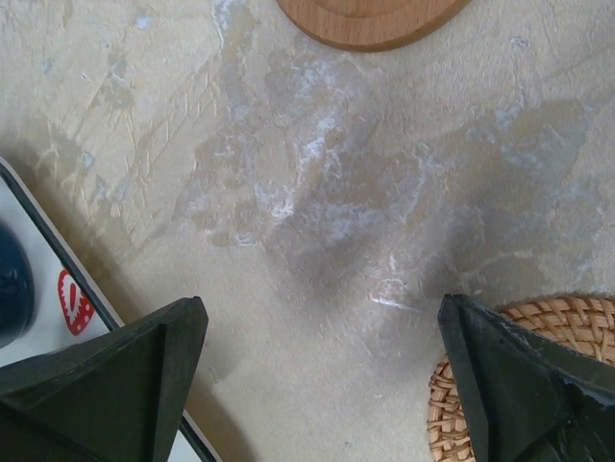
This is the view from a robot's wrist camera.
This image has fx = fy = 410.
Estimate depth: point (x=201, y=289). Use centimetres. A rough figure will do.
I'd say 20 centimetres.
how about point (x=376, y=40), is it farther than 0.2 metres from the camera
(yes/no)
No.
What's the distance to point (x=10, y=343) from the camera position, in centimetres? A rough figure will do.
The depth is 26 centimetres.
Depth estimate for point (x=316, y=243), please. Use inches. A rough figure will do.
Somewhere near 7 inches.
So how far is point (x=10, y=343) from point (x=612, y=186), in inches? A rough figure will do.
12 inches or so.
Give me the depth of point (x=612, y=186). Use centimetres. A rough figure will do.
Point (x=612, y=186) sits about 12 centimetres away.
